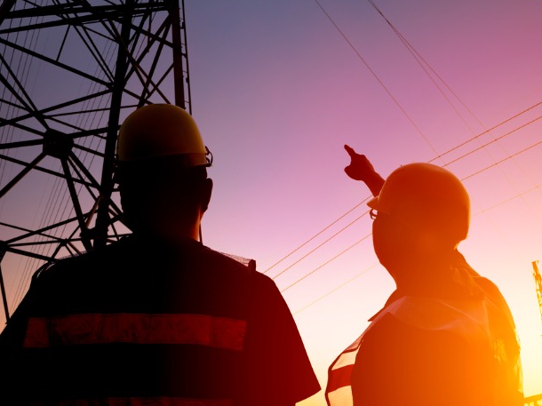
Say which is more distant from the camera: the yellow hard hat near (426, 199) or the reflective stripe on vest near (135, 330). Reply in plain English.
For the yellow hard hat near (426, 199) versus the reflective stripe on vest near (135, 330), the deeper object is the yellow hard hat.
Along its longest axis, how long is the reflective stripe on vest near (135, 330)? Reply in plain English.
At its longest, the reflective stripe on vest near (135, 330) measures roughly 43.1 centimetres.
